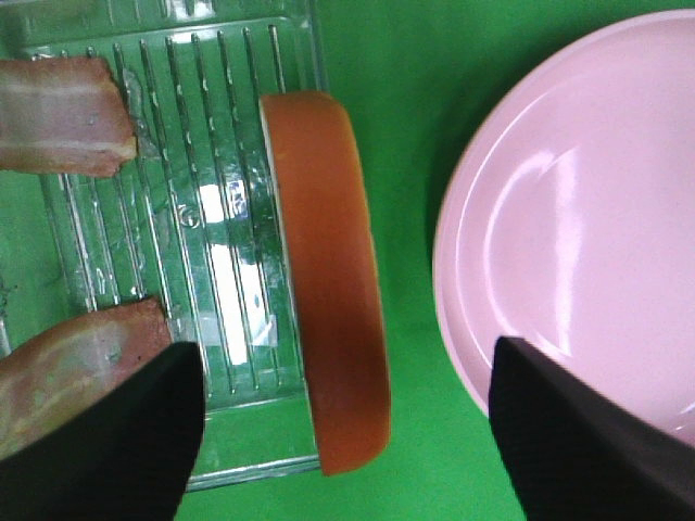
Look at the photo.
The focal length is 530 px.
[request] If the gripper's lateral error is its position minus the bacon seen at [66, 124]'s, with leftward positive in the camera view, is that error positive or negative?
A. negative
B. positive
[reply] A. negative
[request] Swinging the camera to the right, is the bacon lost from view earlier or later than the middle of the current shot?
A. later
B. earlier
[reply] B. earlier
